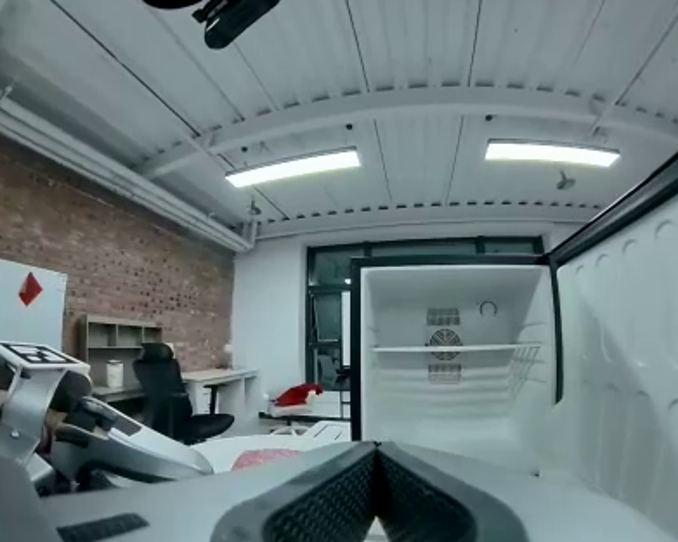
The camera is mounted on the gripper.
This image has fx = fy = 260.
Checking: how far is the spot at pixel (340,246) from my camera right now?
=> About 3.87 meters.
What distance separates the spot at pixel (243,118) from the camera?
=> About 2.05 meters.
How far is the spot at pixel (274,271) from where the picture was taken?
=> About 3.71 meters.
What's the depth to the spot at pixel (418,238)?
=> About 3.47 meters.
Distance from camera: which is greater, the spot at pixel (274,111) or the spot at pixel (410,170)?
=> The spot at pixel (410,170).
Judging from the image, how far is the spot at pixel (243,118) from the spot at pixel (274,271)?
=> About 2.08 meters.
